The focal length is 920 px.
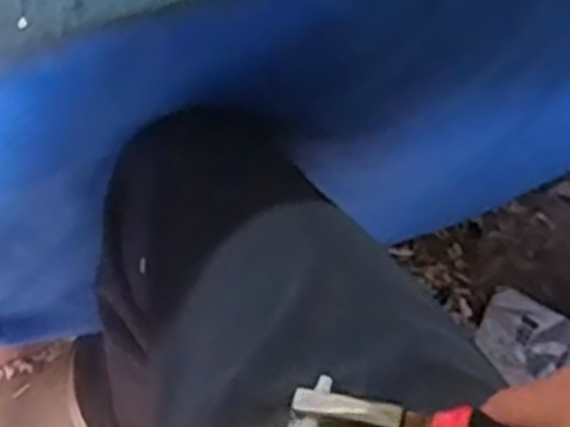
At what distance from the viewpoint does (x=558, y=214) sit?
110.7cm

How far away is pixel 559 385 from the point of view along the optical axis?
1.101 feet

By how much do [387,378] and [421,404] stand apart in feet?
0.064

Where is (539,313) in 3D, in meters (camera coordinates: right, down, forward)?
(0.284, 0.110, 1.083)

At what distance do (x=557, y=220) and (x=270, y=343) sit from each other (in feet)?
2.358

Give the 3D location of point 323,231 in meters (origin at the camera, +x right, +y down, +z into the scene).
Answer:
(0.020, 0.010, 0.510)

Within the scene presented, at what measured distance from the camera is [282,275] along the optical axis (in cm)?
49.9

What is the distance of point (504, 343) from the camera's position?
3.525ft

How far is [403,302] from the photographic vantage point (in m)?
0.498

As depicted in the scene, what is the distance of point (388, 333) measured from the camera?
1.564 ft

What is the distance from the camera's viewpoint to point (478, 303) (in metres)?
1.084

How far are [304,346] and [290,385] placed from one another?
2.0 centimetres

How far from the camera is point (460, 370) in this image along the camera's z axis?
18.47 inches

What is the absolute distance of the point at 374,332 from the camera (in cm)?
47.7

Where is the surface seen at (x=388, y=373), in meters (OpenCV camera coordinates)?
(0.050, 0.077, 0.466)
